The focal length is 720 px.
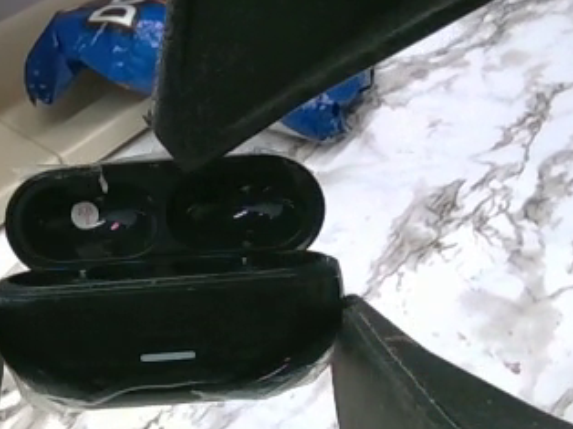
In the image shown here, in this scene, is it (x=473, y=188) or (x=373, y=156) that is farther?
(x=373, y=156)

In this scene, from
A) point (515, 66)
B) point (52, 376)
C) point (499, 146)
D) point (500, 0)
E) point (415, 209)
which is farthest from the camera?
point (500, 0)

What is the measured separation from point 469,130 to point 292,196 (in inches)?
16.68

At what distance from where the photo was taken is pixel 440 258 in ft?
1.482

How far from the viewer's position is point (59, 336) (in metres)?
0.124

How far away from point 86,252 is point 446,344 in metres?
0.300

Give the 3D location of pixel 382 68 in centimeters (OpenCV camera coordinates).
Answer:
(7.9, -12.3, 61.8)

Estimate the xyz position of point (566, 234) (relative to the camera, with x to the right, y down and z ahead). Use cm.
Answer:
(17.1, 1.3, 46.2)

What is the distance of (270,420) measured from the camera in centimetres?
37.3

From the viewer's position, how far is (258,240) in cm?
14.4

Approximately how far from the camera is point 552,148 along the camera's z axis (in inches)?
20.61

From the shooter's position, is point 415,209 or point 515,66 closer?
point 415,209

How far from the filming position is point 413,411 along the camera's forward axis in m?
0.093

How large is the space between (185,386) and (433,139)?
43.6 cm

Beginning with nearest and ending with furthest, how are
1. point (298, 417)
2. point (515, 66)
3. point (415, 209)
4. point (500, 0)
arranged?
point (298, 417) < point (415, 209) < point (515, 66) < point (500, 0)

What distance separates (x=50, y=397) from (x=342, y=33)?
8.5 centimetres

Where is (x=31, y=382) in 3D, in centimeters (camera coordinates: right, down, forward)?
(-4.8, 3.2, 12.9)

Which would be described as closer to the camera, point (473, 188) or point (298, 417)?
point (298, 417)

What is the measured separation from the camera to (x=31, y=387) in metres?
0.131

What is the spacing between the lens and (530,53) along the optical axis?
2.024 feet

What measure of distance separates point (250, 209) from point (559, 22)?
0.583 meters

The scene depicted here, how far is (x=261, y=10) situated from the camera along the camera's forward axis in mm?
121

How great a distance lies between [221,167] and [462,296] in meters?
0.312
